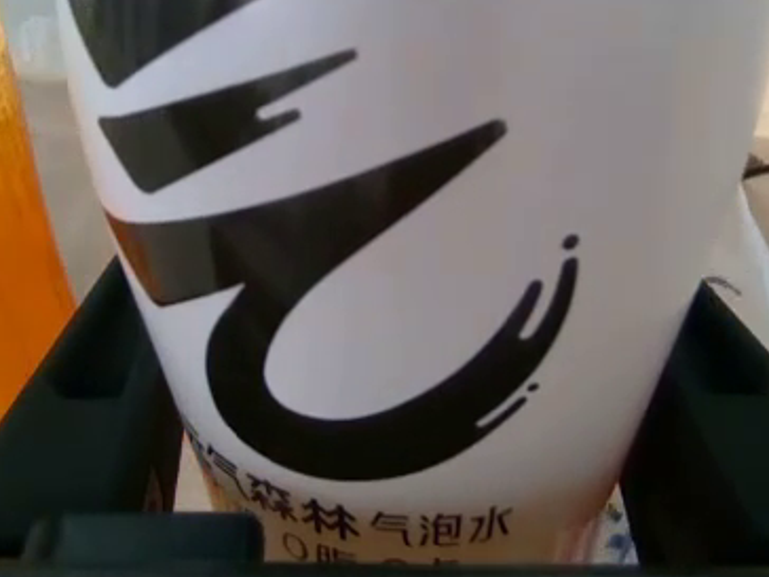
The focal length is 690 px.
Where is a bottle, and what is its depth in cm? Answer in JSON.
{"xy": [419, 34], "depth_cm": 5.0}
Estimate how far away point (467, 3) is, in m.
0.050
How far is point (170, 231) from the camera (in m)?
0.063
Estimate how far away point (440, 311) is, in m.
0.062
